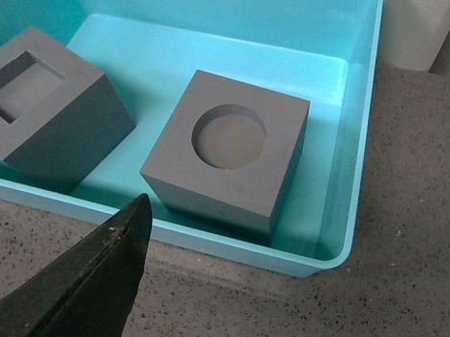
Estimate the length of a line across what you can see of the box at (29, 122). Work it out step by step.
Actual size ≈ 9.1 cm
Endpoints: (0, 158), (82, 59)
Size in the image = √((82 - 0)² + (158 - 59)²) = 129 px
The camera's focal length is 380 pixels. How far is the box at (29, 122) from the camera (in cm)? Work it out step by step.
Distance = focal length · actual size / size in the image = 380 · 9.1 / 129 = 26.8 cm
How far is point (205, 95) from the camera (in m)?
0.274
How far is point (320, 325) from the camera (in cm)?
27.1
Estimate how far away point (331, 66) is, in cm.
39.3
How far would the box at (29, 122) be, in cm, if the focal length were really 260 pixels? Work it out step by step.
Distance = focal length · actual size / size in the image = 260 · 9.1 / 129 = 18.3 cm
